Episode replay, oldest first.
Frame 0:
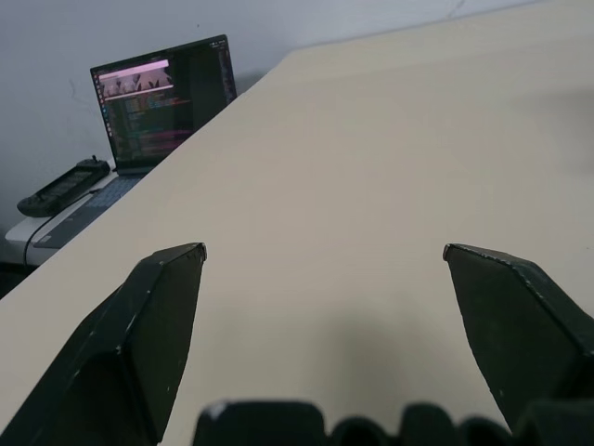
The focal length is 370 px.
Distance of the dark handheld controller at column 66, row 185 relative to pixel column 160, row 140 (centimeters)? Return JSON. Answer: {"estimate_cm": 21.6}
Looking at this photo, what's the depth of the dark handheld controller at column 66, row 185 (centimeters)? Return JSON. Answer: {"estimate_cm": 76.3}
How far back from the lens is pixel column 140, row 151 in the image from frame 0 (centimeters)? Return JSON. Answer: {"estimate_cm": 84.9}
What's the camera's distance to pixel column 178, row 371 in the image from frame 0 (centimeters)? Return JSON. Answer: {"estimate_cm": 8.1}
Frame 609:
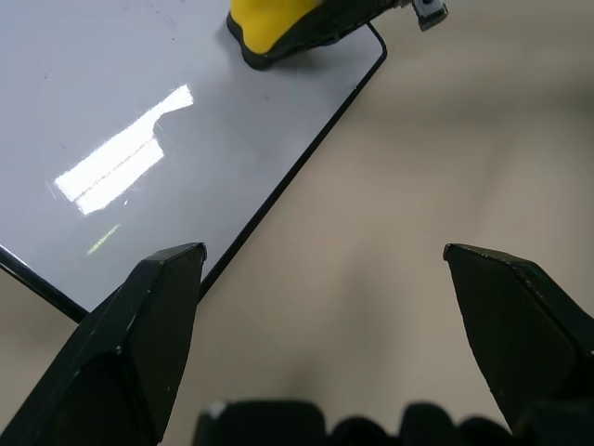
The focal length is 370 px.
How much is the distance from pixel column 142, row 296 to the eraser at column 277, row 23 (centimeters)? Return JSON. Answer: {"estimate_cm": 15.1}
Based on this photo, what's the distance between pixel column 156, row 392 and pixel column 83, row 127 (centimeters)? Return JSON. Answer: {"estimate_cm": 11.2}
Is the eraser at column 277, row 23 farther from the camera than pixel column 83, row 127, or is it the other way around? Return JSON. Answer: {"estimate": "eraser at column 277, row 23"}
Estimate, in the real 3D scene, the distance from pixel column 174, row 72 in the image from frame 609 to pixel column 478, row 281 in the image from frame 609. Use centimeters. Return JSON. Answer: {"estimate_cm": 15.2}
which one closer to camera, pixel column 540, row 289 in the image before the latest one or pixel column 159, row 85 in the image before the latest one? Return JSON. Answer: {"estimate": "pixel column 540, row 289 in the image before the latest one"}
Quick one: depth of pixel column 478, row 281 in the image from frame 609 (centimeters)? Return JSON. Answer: {"estimate_cm": 8.7}
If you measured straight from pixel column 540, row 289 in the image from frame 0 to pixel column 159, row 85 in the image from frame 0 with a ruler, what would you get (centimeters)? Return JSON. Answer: {"estimate_cm": 84.8}
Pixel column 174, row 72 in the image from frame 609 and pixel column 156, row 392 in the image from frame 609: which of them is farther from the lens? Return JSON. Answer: {"estimate": "pixel column 174, row 72 in the image from frame 609"}
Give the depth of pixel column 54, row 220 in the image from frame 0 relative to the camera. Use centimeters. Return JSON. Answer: {"estimate_cm": 71.0}
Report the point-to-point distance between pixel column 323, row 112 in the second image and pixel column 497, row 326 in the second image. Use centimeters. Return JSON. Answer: {"estimate_cm": 16.2}
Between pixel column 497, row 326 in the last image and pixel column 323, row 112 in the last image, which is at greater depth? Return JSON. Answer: {"estimate": "pixel column 323, row 112 in the last image"}
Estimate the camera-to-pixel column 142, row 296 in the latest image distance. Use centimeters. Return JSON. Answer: {"estimate_cm": 6.6}
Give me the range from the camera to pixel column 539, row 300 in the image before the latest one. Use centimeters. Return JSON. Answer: {"estimate_cm": 6.7}
